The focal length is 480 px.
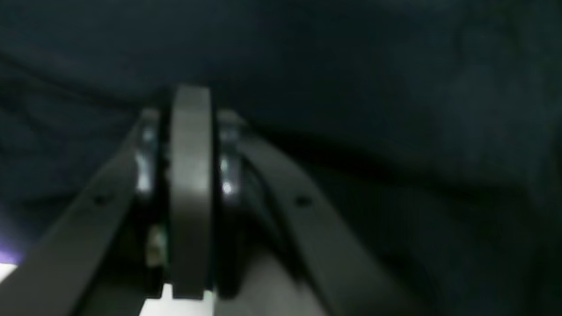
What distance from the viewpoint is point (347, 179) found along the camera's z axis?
0.160 meters

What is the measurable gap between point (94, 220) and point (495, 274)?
12.8 centimetres

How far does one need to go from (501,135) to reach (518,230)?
0.029m

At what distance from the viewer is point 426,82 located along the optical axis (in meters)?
0.156

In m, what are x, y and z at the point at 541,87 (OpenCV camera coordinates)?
(0.075, -0.021, 0.157)

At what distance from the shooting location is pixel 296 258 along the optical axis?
0.075 m

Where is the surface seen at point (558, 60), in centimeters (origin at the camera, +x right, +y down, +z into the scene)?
(8.0, -2.9, 15.7)

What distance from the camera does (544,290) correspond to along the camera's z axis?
15.9cm

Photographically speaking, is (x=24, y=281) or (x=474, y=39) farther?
(x=474, y=39)

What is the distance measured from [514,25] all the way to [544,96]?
0.023m

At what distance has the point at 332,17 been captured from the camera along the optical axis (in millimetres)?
156

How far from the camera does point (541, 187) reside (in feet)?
0.517

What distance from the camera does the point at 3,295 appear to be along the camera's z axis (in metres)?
0.058

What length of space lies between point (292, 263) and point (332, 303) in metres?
0.012

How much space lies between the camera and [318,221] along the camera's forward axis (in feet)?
0.269

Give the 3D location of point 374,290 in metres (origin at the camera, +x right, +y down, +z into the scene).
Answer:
(0.012, 0.018, 0.068)

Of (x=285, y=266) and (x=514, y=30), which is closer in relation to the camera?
(x=285, y=266)

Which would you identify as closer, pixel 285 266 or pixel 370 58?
pixel 285 266

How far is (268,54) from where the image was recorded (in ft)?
0.513

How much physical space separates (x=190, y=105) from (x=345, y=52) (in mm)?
68
